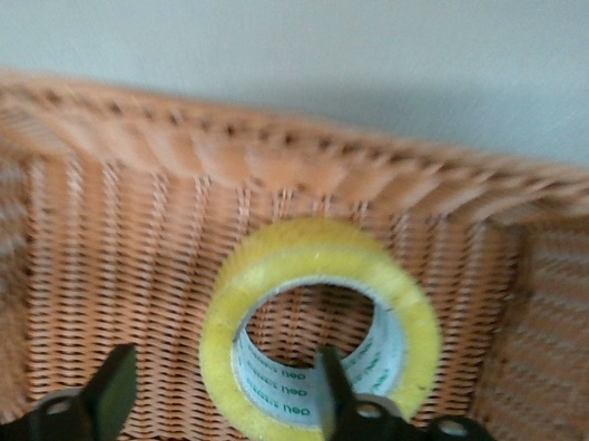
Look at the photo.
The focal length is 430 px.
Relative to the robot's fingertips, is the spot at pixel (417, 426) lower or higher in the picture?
lower
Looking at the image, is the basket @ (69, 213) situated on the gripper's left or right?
left
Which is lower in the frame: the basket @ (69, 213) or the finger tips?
the finger tips
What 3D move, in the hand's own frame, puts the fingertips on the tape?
right: 17 mm / down: 34 mm / forward: 52 mm
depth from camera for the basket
238 mm
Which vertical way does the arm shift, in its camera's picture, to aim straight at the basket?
up
